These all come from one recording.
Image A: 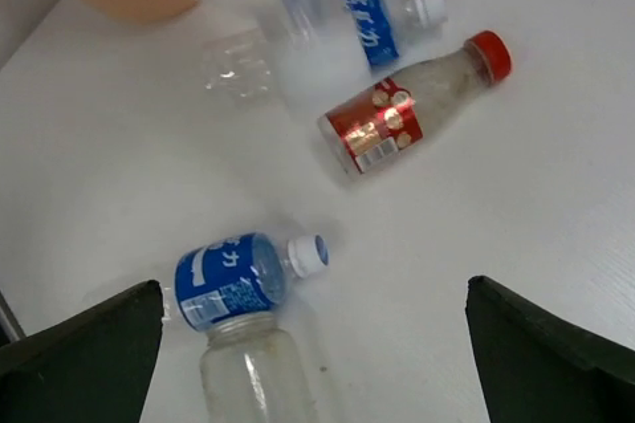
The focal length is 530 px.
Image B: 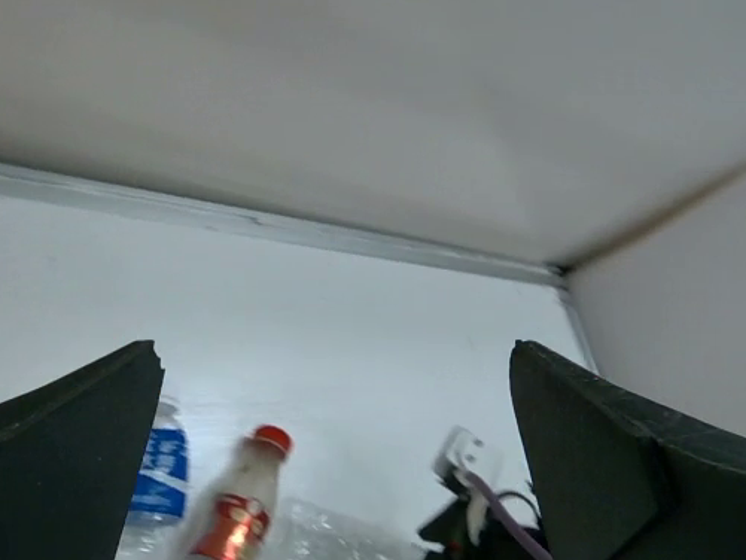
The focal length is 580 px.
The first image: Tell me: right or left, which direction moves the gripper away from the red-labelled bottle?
Left.
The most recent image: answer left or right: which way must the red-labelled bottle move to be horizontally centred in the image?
Right.
